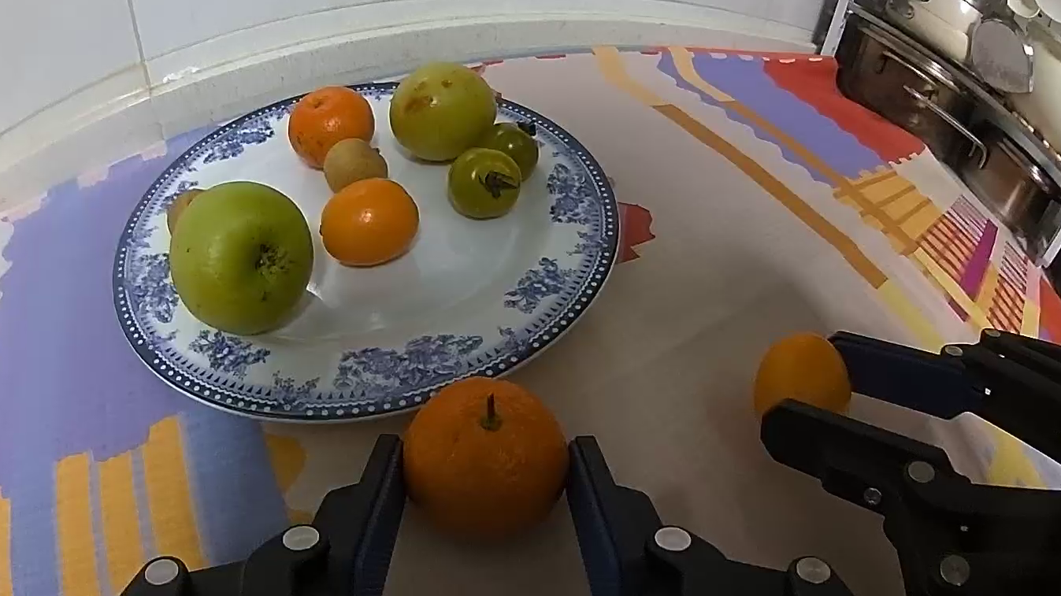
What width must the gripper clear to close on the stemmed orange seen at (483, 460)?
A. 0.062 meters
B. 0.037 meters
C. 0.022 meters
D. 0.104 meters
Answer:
B.
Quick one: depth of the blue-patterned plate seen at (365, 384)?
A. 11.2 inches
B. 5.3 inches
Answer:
B.
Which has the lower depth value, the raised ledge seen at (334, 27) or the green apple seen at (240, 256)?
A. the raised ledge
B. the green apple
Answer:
B.
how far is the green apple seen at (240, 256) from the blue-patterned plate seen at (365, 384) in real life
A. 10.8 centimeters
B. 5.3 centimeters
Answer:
B.
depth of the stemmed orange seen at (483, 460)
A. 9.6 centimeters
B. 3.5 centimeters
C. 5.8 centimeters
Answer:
A.
